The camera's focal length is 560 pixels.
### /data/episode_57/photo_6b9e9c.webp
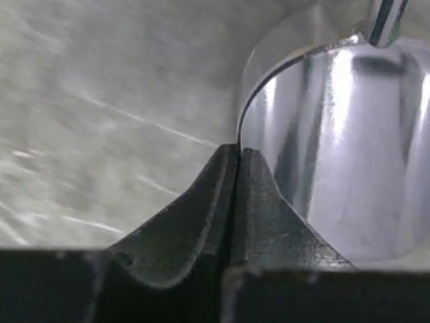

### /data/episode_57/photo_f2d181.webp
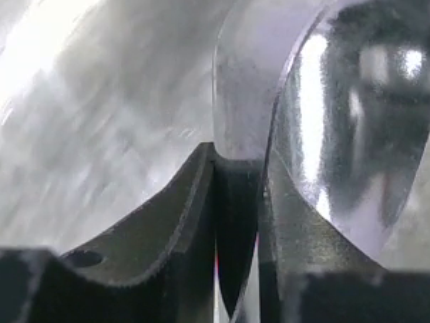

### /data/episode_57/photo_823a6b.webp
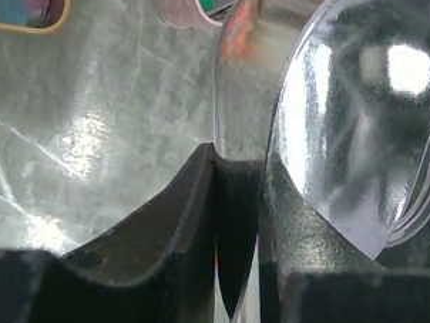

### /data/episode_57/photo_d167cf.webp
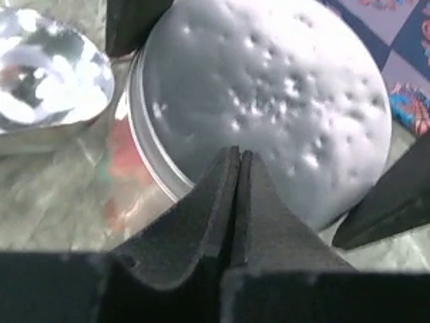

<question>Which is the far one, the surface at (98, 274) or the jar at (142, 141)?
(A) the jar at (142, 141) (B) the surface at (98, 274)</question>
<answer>A</answer>
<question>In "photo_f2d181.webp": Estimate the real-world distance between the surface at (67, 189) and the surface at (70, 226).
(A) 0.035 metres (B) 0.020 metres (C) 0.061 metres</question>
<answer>B</answer>
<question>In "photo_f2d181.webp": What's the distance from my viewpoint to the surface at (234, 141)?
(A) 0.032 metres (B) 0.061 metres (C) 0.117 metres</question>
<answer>C</answer>
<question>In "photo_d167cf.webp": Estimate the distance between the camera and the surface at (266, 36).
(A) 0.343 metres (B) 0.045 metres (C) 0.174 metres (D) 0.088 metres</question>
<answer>C</answer>
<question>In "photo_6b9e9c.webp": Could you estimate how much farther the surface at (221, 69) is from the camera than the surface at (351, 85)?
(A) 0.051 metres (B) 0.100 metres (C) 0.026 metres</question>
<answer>C</answer>
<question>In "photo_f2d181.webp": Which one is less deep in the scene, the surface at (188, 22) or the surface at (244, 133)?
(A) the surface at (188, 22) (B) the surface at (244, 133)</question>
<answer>B</answer>
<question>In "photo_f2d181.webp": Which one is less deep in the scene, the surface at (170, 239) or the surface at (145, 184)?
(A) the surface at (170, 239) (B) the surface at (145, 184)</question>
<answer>A</answer>
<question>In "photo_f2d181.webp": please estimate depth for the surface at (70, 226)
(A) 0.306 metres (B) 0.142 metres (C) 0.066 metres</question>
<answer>A</answer>
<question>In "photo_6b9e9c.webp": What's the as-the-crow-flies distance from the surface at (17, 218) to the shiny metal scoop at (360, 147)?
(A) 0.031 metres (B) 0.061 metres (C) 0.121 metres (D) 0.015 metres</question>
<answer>C</answer>
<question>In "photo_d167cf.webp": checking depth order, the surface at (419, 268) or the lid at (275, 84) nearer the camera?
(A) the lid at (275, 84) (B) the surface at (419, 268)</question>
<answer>A</answer>
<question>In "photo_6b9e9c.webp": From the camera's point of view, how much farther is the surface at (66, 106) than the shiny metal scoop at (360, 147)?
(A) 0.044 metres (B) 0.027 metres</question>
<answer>B</answer>
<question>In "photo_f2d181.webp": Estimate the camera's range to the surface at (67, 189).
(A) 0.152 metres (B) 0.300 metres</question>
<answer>B</answer>
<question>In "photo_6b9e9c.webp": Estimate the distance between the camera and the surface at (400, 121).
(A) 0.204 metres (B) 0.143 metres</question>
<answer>B</answer>
